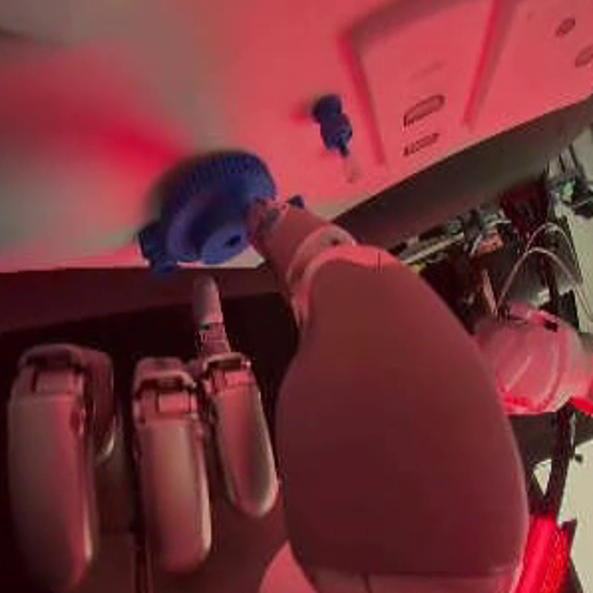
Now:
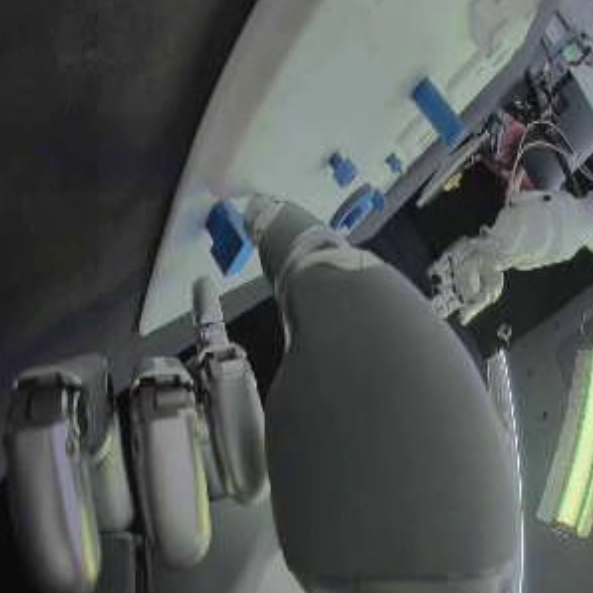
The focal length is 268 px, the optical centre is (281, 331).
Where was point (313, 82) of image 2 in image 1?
out of view
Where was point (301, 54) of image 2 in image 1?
out of view
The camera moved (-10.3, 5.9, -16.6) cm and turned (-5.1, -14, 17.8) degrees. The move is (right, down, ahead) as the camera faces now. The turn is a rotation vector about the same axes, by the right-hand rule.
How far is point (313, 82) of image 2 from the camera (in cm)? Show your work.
Match in image 1: out of view, so can't triangulate
Depth ≈ 7.7 cm
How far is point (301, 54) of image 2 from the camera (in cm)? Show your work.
Match in image 1: out of view, so can't triangulate
Depth ≈ 6.3 cm
